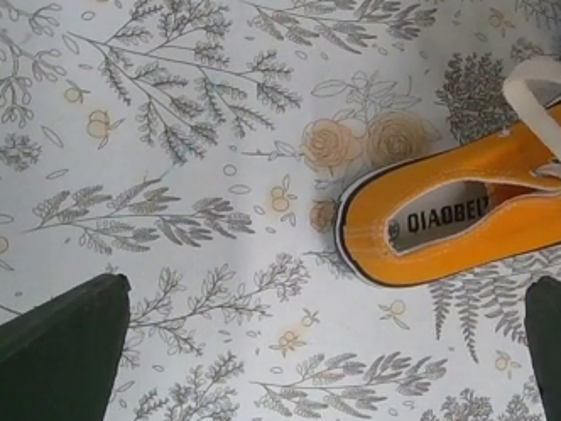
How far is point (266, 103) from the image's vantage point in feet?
1.167

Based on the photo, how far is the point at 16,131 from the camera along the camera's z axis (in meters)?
0.332

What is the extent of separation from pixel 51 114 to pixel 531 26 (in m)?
0.278

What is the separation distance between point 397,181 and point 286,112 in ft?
0.260

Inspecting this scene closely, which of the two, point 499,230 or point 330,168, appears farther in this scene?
point 330,168

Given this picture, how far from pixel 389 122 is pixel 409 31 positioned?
0.055m

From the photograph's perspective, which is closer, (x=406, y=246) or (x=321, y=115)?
(x=406, y=246)

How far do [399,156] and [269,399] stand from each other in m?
0.151

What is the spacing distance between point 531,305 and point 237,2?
0.859ft

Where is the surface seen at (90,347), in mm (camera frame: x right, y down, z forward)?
(-37, 27, 131)

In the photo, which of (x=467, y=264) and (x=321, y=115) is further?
(x=321, y=115)

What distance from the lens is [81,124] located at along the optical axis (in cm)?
33.8

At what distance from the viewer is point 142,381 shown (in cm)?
33.8

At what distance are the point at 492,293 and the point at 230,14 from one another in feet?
0.707

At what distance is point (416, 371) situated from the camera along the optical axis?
1.198 ft

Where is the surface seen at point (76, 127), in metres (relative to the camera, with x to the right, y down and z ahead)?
(-0.101, -0.041, 0.337)

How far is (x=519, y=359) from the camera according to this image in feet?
1.238

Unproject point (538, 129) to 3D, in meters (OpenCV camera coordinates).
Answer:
(0.120, -0.038, 0.297)

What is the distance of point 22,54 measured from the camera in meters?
0.334

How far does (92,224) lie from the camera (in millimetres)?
337

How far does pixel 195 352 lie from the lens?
343 millimetres
